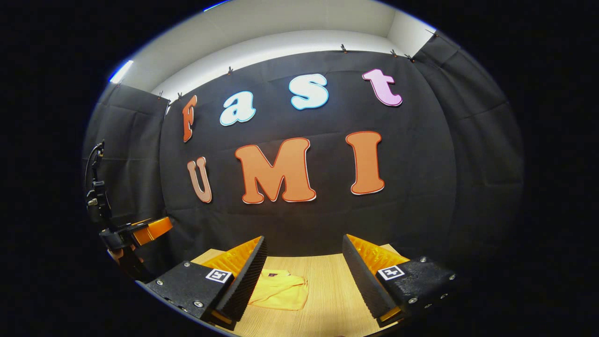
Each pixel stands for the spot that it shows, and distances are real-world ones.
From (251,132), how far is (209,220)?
0.612 meters

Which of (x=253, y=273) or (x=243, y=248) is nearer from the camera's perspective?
(x=253, y=273)

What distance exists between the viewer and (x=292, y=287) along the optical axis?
432mm

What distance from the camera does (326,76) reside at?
576mm

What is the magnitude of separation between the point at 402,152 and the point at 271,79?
748mm

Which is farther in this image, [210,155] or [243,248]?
[210,155]

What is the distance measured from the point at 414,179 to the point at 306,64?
848mm

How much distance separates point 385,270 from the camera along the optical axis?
0.063 meters

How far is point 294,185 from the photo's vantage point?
2.087 ft

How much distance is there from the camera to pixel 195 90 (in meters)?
0.664

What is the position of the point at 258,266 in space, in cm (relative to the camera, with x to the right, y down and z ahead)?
(-3.6, 9.1, 10.4)

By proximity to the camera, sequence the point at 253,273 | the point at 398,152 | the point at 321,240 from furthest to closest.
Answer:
the point at 321,240 → the point at 398,152 → the point at 253,273

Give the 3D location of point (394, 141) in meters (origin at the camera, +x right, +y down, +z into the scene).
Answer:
(0.427, -0.165, 0.574)

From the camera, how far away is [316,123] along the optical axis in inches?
23.66

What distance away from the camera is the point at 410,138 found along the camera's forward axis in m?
0.561

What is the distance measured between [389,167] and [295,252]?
2.169ft

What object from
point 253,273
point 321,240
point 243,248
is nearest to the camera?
point 253,273

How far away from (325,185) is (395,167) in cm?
34.0

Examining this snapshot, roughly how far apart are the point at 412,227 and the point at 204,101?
1440 millimetres

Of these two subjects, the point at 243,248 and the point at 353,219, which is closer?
the point at 243,248

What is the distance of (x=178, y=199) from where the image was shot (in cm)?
73.5

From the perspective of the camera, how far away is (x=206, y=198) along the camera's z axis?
71.9cm

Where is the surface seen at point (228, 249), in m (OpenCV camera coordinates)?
(-0.436, 0.532, 0.741)
